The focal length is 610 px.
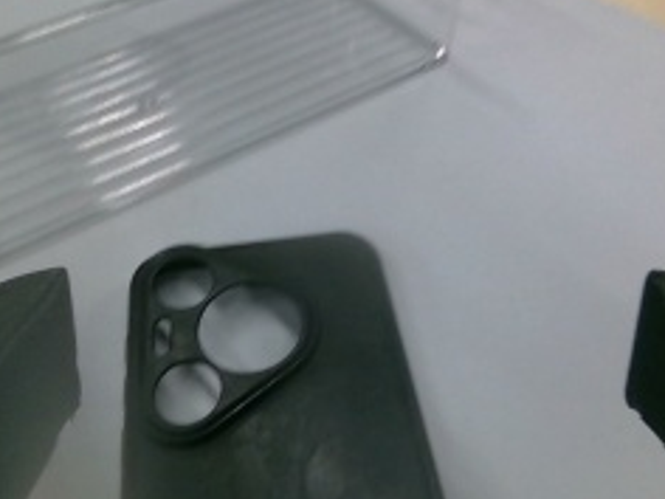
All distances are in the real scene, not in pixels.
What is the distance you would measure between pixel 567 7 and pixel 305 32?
0.124 meters

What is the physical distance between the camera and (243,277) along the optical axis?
18.1 centimetres

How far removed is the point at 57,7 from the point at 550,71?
24.7cm

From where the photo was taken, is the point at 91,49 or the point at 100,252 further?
the point at 91,49

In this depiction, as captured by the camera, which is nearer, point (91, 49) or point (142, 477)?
point (142, 477)

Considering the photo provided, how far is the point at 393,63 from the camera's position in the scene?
0.266 metres

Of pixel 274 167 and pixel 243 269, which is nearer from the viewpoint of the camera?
pixel 243 269

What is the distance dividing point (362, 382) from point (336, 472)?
25 millimetres

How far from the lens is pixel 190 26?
0.290 m

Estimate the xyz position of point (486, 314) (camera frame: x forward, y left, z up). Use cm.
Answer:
(19.0, -4.6, -2.0)

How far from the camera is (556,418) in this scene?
0.556 ft

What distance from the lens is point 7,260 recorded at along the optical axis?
19.8 cm

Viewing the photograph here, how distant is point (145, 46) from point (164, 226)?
11.5 centimetres

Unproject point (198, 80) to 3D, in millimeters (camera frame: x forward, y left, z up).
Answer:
(262, 58, 73)

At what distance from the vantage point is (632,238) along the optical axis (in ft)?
0.682

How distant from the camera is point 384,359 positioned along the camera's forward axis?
0.166 m

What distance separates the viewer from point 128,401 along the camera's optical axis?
15.7 centimetres

